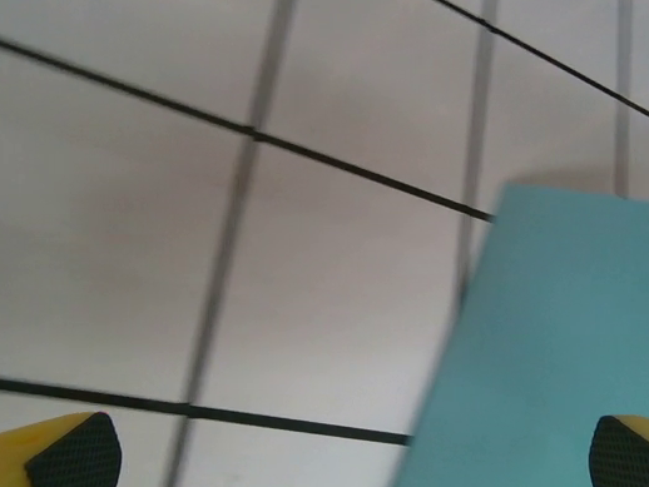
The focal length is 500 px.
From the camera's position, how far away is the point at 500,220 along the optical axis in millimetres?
225

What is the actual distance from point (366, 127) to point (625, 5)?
0.214 meters

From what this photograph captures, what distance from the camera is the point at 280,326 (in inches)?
6.96

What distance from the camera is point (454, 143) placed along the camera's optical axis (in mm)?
224

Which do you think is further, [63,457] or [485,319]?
[485,319]

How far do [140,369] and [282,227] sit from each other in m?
0.068

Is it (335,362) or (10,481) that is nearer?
(10,481)

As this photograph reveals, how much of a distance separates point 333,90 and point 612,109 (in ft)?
0.569

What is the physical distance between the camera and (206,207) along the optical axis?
0.175 metres

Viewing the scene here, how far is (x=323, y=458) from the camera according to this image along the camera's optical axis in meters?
0.174

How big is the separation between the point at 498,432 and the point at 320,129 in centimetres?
14.0

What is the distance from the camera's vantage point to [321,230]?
19.0 cm

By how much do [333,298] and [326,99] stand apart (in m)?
0.081

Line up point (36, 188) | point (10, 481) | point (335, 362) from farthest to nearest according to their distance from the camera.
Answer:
point (335, 362), point (36, 188), point (10, 481)

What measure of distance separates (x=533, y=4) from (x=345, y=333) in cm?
20.8

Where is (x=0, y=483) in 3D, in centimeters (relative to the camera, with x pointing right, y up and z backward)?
(-4.4, -3.3, -6.8)

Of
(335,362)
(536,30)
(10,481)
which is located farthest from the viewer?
(536,30)

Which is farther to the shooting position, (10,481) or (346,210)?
(346,210)

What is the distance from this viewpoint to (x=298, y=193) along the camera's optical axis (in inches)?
7.46

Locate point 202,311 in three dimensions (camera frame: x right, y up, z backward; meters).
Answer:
(-0.041, -0.023, -0.168)

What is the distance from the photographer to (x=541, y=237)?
0.222 meters

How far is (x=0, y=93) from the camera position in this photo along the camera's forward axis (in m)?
0.158

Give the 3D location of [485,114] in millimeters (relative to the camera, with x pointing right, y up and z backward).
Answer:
(77, 62, -235)
